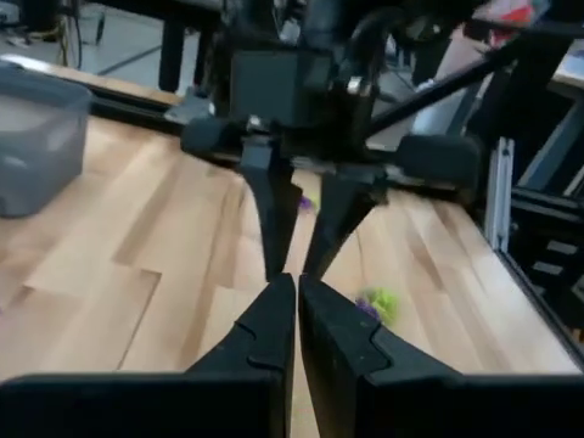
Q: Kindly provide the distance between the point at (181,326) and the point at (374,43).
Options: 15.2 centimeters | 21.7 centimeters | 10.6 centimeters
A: 21.7 centimeters
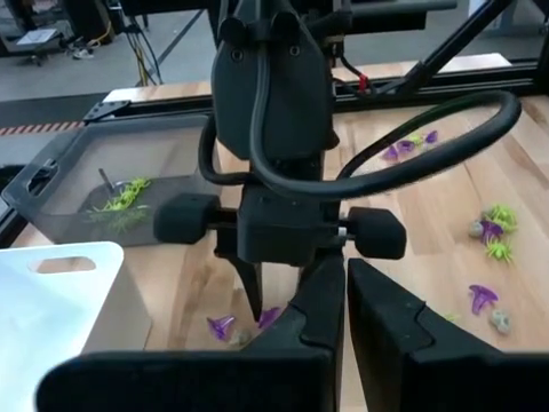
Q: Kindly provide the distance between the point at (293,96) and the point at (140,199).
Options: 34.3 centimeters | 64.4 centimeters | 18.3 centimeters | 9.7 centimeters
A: 34.3 centimeters
